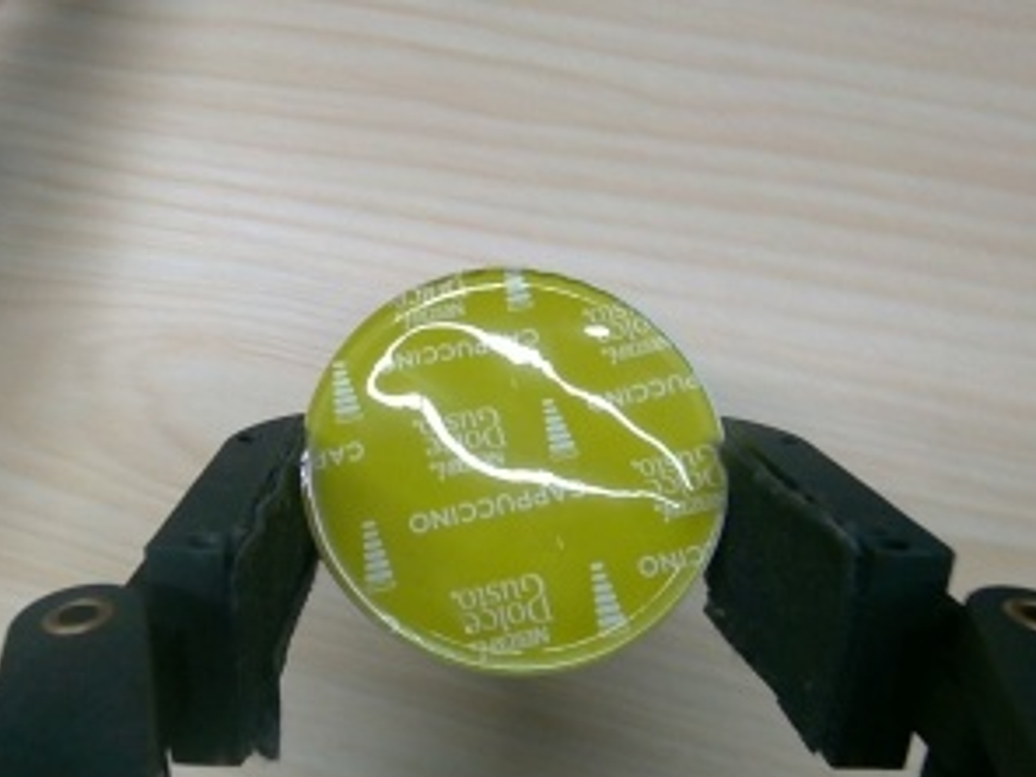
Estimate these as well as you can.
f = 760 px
Could you tell me the width of the yellow coffee capsule?
Answer:
0.045 metres
